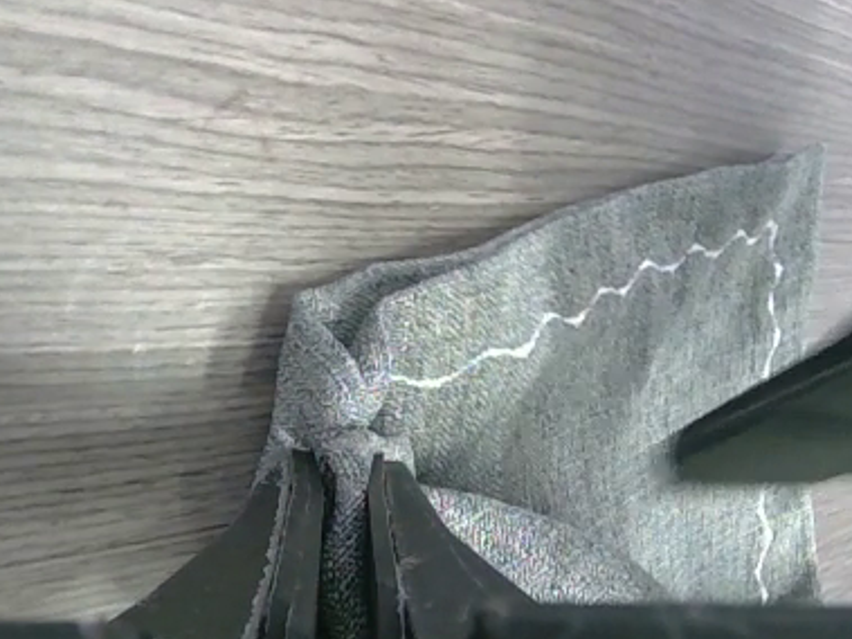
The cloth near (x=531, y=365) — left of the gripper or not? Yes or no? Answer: no
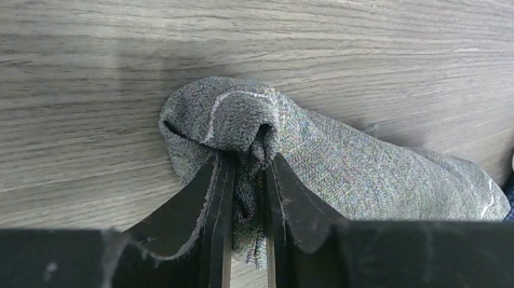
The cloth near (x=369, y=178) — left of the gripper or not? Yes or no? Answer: no
